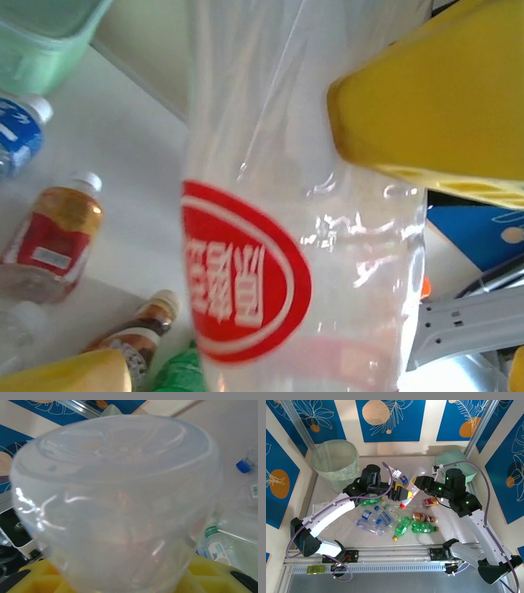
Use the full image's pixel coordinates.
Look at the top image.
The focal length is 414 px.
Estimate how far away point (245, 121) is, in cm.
7.3
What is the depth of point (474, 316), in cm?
40.6
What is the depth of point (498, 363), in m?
0.891
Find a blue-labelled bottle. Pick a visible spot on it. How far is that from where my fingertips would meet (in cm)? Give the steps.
Where the fingertips would meet: pixel (318, 369), depth ≈ 9.4 cm
Blue-labelled bottle: pixel (2, 139), depth ≈ 35.1 cm
Forward = object depth − fingertip depth = 35.1 − 9.4 = 25.7 cm
Right of the fingertips ≈ -26.8 cm
Down from the fingertips ≈ -10.2 cm
Distance = √(forward² + right² + down²) = √(25.7² + (-26.8)² + (-10.2)²) = 38.5 cm
